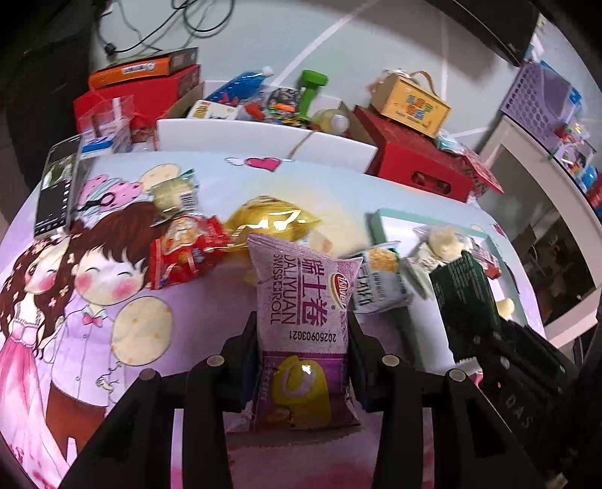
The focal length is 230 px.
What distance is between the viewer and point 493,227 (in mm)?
430

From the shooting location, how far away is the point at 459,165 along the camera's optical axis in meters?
0.526

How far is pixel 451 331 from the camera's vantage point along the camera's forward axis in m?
0.129

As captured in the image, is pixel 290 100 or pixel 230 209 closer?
pixel 230 209

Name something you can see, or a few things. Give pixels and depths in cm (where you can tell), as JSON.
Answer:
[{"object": "purple Swiss roll packet", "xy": [303, 301], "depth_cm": 9.3}, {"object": "yellow bag", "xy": [271, 222], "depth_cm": 17.2}, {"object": "phone", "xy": [57, 188]}, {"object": "red snack bag", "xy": [184, 245], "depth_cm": 18.1}, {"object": "green-white packet", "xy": [376, 282], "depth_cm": 21.3}]

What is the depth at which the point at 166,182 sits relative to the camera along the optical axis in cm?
23.4

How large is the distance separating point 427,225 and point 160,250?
1.183ft

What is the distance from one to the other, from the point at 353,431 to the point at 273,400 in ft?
0.121

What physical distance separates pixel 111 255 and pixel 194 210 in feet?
0.360

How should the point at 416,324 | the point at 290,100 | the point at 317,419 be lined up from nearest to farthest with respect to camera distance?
the point at 317,419, the point at 416,324, the point at 290,100

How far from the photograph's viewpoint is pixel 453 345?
0.127 metres

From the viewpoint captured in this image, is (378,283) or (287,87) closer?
(378,283)

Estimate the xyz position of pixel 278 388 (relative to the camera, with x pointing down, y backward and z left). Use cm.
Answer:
(5.0, -7.9, 0.8)

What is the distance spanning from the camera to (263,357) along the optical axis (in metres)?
0.086

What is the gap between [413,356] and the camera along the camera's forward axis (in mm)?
195

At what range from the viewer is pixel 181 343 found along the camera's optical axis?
16.6 cm

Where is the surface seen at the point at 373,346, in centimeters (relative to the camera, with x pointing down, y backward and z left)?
(3.6, -8.8, -3.0)

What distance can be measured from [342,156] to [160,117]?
347mm
